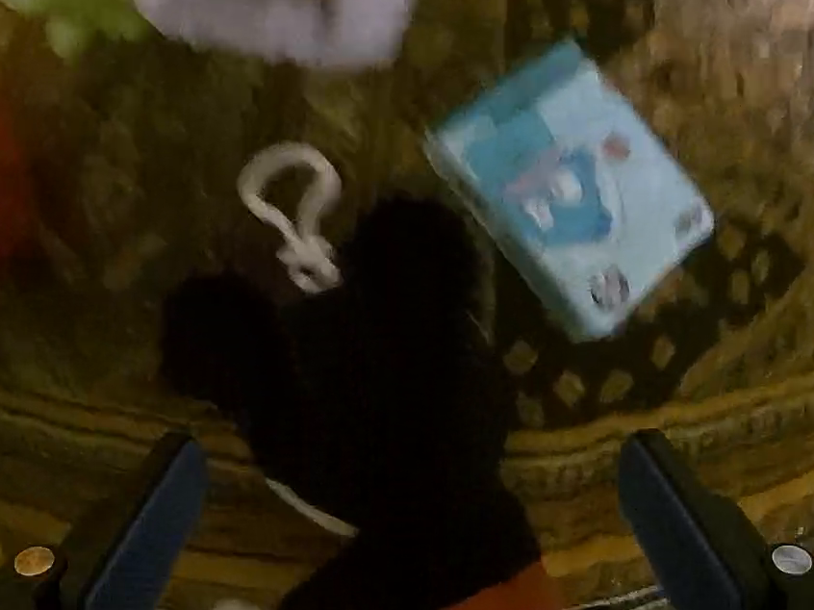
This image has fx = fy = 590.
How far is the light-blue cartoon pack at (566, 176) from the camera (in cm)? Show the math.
Actual span ≈ 6.8 cm
Opposite edges: (495, 87), (654, 287)
Span in the image = √((654 - 495)² + (287 - 87)²) = 256 px
Depth = focal length × actual span / span in the image = 590 × 6.8 / 256 = 15.7 cm
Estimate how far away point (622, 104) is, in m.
0.156
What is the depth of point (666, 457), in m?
0.095
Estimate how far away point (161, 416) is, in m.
0.160
